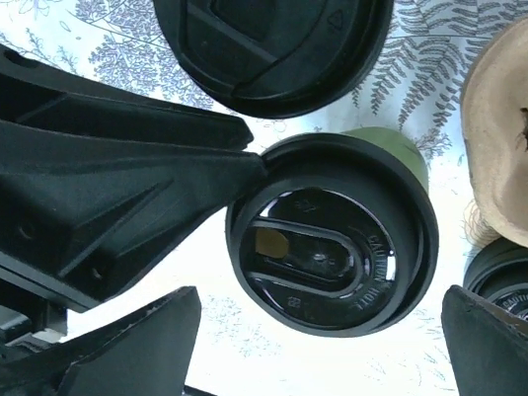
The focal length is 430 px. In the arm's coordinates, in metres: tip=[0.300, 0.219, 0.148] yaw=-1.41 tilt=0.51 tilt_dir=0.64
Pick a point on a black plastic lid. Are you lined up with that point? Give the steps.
Black plastic lid: at (274, 54)
Spot straight below the gripper: (331, 269)
Error right in the image ≈ -0.020 m
Error up in the image ≈ 0.077 m
Image right, in the arm's axes = (cos(yaw), sin(yaw)) = (cos(-1.41), sin(-1.41)) = (0.160, -0.987)
Image up, in the arm's axes = (-sin(yaw), cos(yaw)) = (0.987, 0.160)
Move = error right × image right + error up × image up = -0.020 × (0.160, -0.987) + 0.077 × (0.987, 0.160) = (0.073, 0.032) m
Target = tip + move = (0.300, 0.219) + (0.073, 0.032) = (0.373, 0.251) m
Length of the move = √(0.073² + 0.032²) = 0.080 m
Lined up (within 0.02 m)? 0.080 ≥ 0.02, so no
